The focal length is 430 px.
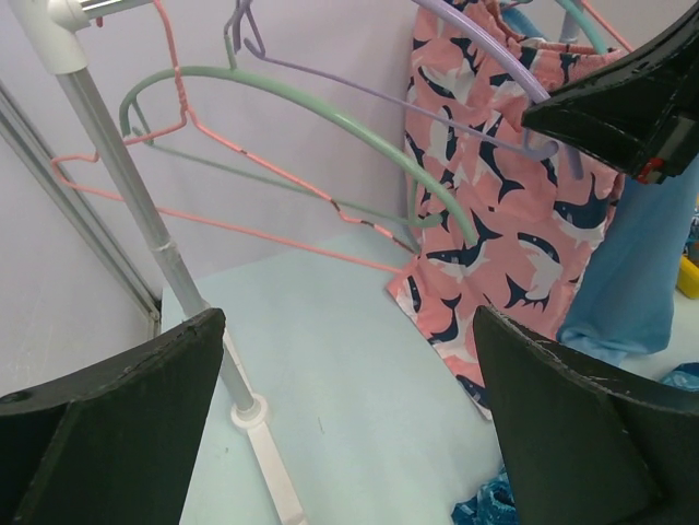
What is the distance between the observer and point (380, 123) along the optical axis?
2.428 ft

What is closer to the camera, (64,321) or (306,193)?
(64,321)

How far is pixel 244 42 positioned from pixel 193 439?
606 mm

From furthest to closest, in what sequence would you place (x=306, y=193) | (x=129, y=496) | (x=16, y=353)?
(x=306, y=193), (x=16, y=353), (x=129, y=496)

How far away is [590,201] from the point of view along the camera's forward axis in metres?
0.44

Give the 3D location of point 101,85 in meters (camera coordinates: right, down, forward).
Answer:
(-0.349, -0.249, 0.585)

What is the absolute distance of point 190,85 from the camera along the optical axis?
618 millimetres

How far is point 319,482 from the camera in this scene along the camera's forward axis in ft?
1.86

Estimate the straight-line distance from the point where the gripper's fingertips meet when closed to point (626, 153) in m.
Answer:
0.24

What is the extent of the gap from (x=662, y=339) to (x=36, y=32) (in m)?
0.73

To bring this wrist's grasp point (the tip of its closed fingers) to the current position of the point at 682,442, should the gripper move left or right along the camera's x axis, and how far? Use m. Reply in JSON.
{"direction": "right", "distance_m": 0.045}

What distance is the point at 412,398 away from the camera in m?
0.63

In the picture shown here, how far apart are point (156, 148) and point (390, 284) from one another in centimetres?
44.6

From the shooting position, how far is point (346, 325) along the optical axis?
2.425 ft

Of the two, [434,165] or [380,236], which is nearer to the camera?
[434,165]

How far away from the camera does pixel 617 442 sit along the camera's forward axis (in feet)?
0.22

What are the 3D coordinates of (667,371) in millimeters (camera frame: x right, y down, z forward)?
(452, 151, 607)

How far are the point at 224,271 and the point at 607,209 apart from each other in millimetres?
688

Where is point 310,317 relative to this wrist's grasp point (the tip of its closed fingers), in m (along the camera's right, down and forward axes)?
(-0.074, 0.075, 0.612)

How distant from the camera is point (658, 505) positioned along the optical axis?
6.4 centimetres

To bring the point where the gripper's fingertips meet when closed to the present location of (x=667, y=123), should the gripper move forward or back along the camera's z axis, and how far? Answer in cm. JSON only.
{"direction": "forward", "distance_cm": 9.5}

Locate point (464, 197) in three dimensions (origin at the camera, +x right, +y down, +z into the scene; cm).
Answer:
(16.2, -9.9, 61.9)

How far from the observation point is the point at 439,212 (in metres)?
0.69

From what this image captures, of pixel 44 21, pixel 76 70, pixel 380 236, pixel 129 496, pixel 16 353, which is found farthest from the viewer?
pixel 380 236

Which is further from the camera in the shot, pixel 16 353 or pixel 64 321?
pixel 64 321

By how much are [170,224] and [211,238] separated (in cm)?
7.8

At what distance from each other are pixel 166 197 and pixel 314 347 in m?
0.36
